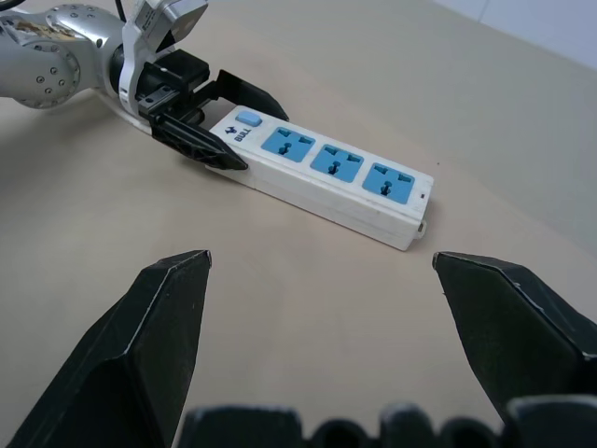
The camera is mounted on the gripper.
### I want to know how far the strip seen at (327, 172) is from the camera.
a: 39.5 cm b: 27.4 cm
b

### Which of these two is further from the camera: the spot at (74, 168), the spot at (554, 387)?
a: the spot at (554, 387) b: the spot at (74, 168)
b

### Which one is more in the foreground, the spot at (358, 125) or the spot at (154, 307)?
a: the spot at (154, 307) b: the spot at (358, 125)
a

### Tell me which of the spot at (196, 337) and the spot at (214, 158) is more distant from the lens.
a: the spot at (214, 158) b: the spot at (196, 337)
a

### How far do you reckon the spot at (358, 125) is from the strip seen at (327, 172)?
a: 28.0 cm b: 12.8 cm
b

### Report the depth value at the spot at (411, 236).
a: 76.8 cm b: 26.3 cm c: 53.7 cm d: 37.6 cm
b

### Any idea how far the spot at (196, 337) is from the spot at (74, 168)?
a: 6.6 cm b: 13.1 cm c: 3.3 cm d: 26.0 cm
d

